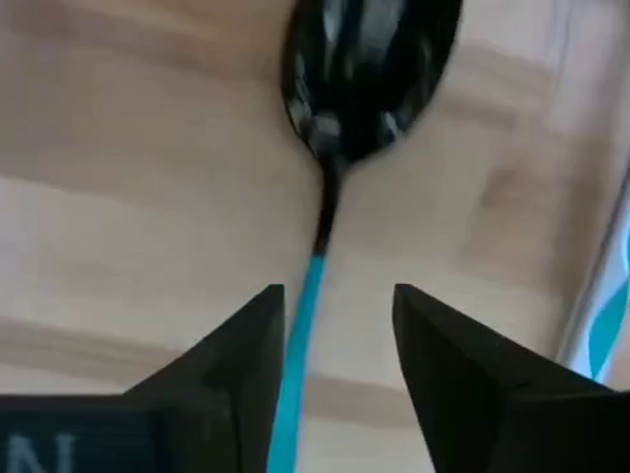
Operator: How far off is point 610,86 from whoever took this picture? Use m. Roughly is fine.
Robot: Approx. 0.10 meters.
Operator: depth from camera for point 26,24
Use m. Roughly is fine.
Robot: Approx. 0.09 meters.
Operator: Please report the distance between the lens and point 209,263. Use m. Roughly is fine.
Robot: Approx. 0.12 meters.
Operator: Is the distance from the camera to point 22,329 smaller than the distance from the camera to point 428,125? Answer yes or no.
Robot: No.
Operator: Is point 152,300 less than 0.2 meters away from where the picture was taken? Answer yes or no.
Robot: Yes.
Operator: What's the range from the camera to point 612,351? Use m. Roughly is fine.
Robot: Approx. 0.12 meters.
